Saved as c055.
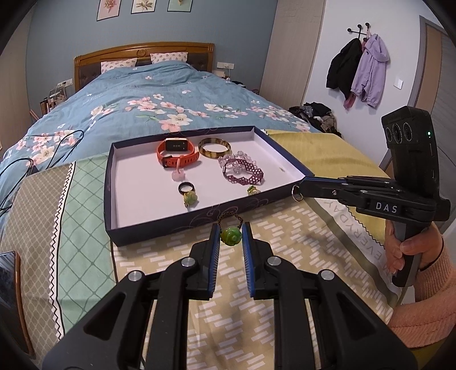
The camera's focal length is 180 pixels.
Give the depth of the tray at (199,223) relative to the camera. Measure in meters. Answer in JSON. {"value_m": 0.195}
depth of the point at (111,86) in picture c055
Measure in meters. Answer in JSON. {"value_m": 1.014}
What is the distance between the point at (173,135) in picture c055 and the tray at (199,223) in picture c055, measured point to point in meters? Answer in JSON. {"value_m": 0.187}
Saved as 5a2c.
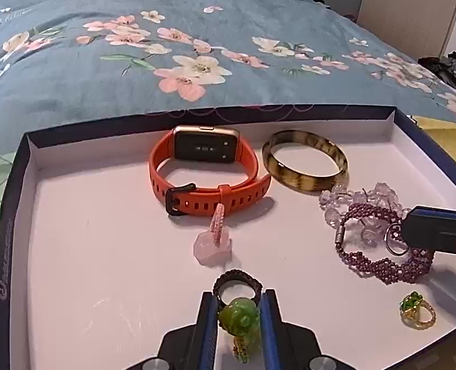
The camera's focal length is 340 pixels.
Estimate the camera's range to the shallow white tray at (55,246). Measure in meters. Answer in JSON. {"value_m": 0.165}
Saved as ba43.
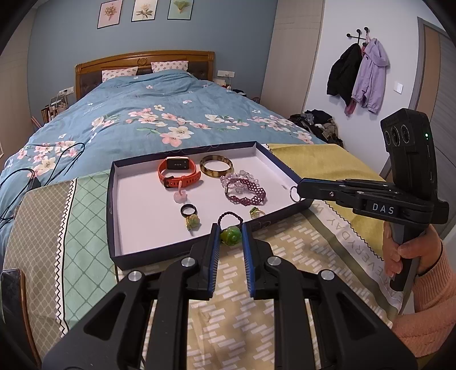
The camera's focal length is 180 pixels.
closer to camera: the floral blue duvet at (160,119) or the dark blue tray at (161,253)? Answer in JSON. {"value": "dark blue tray"}
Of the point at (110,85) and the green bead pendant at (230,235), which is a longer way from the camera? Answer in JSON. {"value": "point at (110,85)"}
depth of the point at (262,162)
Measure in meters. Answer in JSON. {"value_m": 0.373}
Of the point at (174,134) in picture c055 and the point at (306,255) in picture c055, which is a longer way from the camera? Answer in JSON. {"value": "point at (174,134) in picture c055"}
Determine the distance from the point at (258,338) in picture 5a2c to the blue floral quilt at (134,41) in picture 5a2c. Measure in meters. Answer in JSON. {"value_m": 0.554}
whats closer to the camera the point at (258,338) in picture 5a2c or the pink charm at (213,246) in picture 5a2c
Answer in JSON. {"value": "point at (258,338) in picture 5a2c"}
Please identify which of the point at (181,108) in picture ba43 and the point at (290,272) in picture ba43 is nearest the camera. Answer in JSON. {"value": "point at (290,272) in picture ba43"}
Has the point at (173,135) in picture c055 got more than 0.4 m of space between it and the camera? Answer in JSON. {"value": false}
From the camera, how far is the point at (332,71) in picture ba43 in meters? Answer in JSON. {"value_m": 1.271}
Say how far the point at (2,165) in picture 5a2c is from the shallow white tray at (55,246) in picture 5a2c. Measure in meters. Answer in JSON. {"value_m": 0.095}
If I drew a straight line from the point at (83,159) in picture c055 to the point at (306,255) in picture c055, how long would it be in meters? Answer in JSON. {"value_m": 0.397}
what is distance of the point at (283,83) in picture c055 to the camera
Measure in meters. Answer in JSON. {"value_m": 2.033}
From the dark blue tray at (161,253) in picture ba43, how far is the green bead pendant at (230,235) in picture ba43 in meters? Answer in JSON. {"value_m": 0.090}
